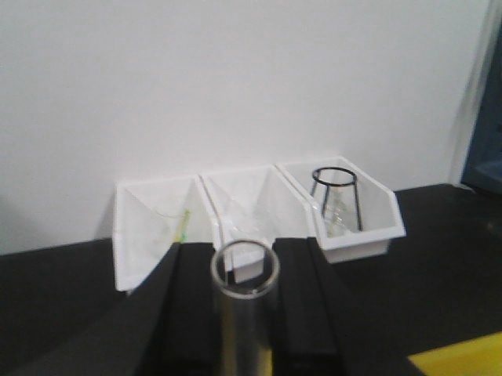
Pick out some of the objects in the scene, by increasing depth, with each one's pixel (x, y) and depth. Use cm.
white plastic bin: [382, 219], 70.4 cm
white plastic bin: [150, 217], 75.3 cm
white plastic bin: [259, 204], 81.4 cm

